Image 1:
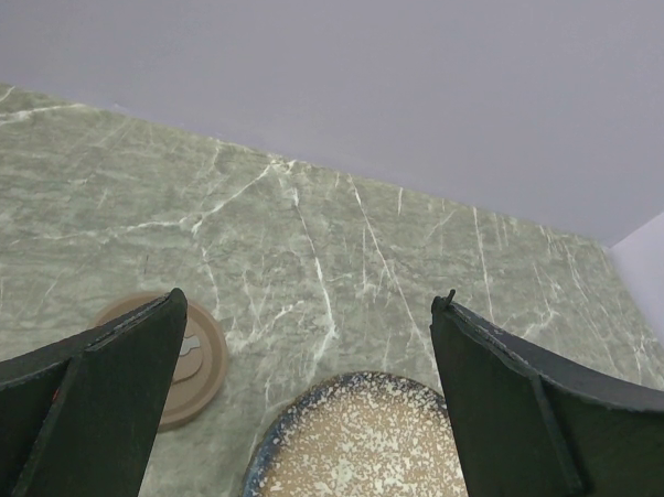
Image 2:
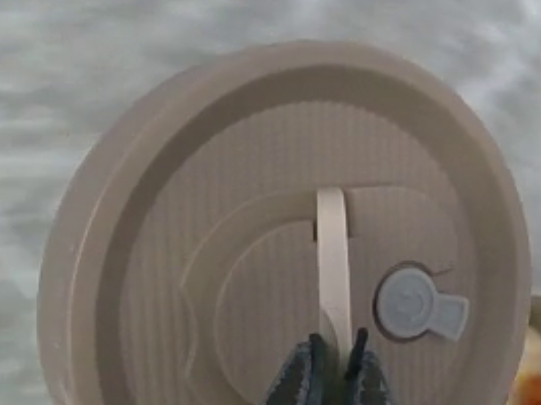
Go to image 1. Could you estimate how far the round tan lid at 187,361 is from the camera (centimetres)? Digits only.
35.3

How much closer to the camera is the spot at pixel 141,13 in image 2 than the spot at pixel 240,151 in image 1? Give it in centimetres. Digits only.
20.8

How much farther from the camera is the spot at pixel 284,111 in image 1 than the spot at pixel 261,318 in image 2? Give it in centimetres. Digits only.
38.5

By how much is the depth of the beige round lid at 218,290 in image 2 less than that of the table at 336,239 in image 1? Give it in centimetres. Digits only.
37.5

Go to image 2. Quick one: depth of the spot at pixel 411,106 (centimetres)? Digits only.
17.5

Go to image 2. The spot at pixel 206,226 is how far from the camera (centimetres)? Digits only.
16.8

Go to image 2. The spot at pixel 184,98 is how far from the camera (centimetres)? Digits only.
16.0

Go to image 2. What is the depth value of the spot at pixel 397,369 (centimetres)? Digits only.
17.8

